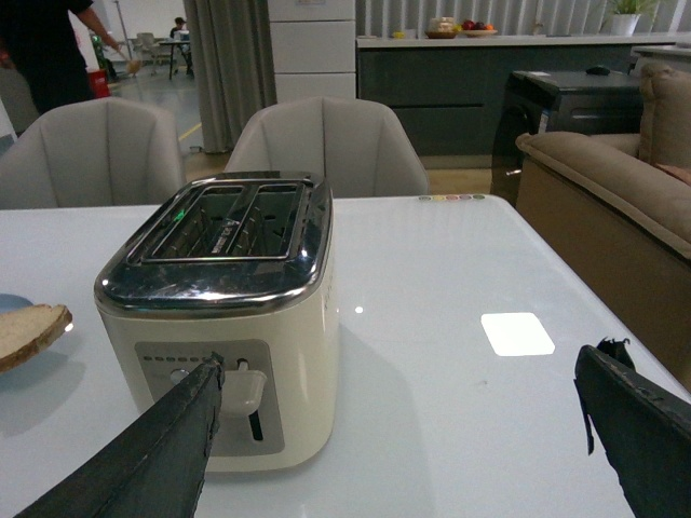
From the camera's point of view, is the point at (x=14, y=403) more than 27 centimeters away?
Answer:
yes
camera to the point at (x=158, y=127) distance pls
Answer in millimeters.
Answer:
It's about 1009 millimeters away.
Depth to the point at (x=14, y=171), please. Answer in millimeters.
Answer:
About 971 millimeters.
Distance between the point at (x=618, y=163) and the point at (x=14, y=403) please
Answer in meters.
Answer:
Around 1.496 meters, point to point.
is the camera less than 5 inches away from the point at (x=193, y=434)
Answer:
yes
